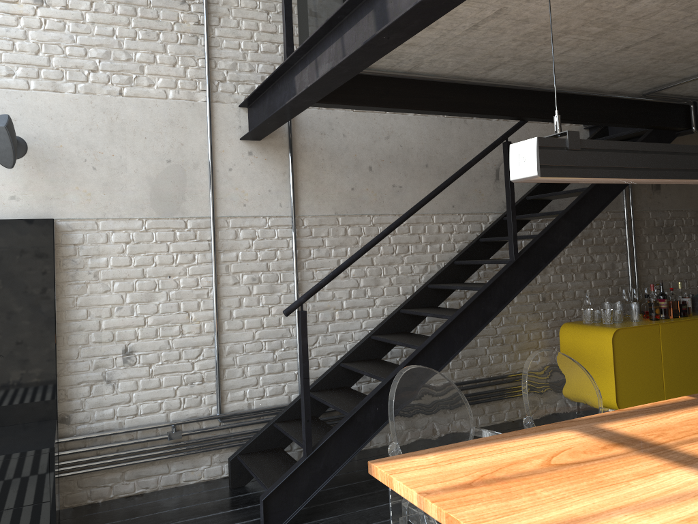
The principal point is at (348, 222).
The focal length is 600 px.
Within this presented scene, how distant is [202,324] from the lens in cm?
399

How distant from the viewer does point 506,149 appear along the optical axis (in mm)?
3975

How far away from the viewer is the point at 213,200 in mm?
4044

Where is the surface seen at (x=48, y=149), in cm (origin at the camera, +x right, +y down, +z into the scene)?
(-183, -45, 367)

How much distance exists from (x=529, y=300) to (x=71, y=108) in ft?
12.4

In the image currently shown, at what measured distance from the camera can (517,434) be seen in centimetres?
223

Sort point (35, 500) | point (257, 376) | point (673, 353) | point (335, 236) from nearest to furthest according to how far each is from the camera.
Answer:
1. point (35, 500)
2. point (257, 376)
3. point (335, 236)
4. point (673, 353)

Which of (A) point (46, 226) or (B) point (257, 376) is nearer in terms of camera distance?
(A) point (46, 226)

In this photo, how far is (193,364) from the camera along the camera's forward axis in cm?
396

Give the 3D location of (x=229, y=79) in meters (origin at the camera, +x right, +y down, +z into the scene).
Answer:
(-0.83, -0.99, 4.18)

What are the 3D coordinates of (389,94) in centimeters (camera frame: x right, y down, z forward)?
(24, -74, 350)

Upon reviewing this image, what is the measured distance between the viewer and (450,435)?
2.46 m

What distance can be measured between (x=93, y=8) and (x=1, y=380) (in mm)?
2319

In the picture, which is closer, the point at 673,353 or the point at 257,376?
the point at 257,376

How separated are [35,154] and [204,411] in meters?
1.93

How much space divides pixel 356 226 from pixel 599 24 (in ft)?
7.24

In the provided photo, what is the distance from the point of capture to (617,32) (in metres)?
3.02

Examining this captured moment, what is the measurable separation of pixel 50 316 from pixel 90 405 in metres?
0.60

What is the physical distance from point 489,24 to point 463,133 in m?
2.15

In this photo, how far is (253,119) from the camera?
4079 millimetres

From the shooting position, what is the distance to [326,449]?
131 inches

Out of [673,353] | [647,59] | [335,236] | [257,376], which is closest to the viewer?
[647,59]

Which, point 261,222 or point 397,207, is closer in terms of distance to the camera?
point 261,222
